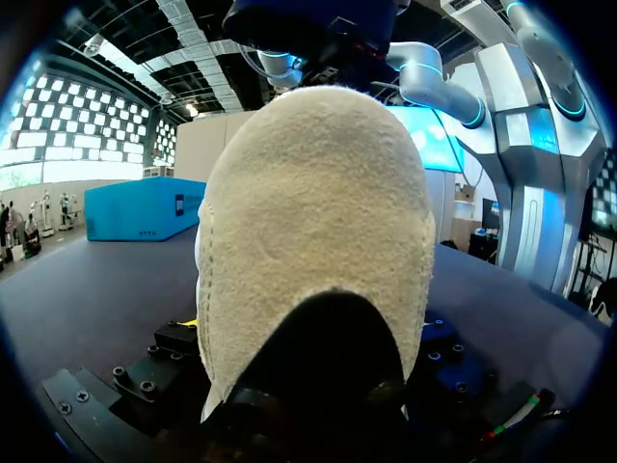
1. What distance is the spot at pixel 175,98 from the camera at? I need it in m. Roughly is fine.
The camera sees the spot at pixel 175,98 at a depth of 3.98 m.
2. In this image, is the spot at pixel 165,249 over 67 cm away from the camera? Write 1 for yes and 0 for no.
0
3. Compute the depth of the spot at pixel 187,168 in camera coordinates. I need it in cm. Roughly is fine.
From the viewpoint of this photo, the spot at pixel 187,168 is 220 cm away.
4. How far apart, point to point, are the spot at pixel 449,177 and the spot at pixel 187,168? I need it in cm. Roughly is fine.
The distance from the spot at pixel 449,177 to the spot at pixel 187,168 is 355 cm.
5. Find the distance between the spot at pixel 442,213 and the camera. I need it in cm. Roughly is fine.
From where the picture was taken, the spot at pixel 442,213 is about 232 cm away.
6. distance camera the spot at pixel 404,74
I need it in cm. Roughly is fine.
From the lens, the spot at pixel 404,74 is about 35 cm away.
